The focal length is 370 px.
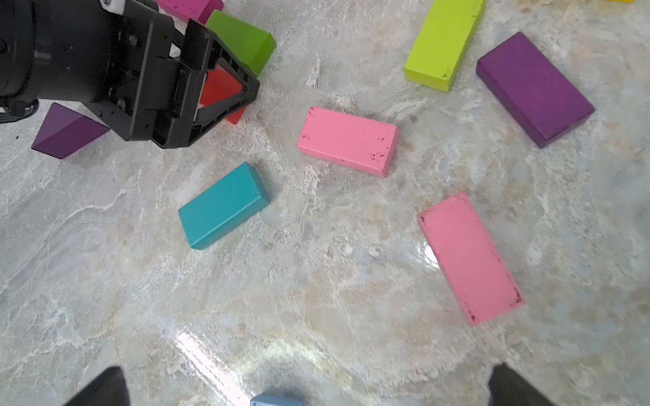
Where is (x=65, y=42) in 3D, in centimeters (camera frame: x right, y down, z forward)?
(-12.3, -7.1, 16.6)

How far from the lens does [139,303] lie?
0.271 metres

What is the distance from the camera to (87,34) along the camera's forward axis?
173 millimetres

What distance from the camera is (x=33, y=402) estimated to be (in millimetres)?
280

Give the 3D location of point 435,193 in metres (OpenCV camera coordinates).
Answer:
(0.066, -0.006, 0.226)

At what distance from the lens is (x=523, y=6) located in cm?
23.2

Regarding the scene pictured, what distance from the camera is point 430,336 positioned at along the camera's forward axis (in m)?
0.212

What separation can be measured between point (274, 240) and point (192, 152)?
0.097 metres

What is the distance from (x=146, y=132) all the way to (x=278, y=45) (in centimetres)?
13.0

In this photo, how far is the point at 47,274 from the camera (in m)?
0.301

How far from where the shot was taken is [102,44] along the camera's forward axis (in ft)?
0.592

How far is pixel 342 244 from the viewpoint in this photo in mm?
237

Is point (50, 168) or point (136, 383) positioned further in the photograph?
point (50, 168)

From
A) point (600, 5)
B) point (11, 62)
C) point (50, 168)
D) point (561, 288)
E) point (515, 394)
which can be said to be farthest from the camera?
point (50, 168)

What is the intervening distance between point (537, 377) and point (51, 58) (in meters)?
0.276

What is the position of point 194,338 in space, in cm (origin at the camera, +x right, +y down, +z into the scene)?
(-8.8, 8.4, 25.3)

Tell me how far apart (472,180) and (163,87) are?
0.183 m

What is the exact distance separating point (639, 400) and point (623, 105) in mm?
139

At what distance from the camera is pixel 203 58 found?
0.195 meters

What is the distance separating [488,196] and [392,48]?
0.114m

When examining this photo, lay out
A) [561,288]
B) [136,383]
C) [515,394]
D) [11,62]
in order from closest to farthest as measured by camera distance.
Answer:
[515,394]
[11,62]
[561,288]
[136,383]

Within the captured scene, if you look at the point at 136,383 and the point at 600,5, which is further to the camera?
the point at 136,383
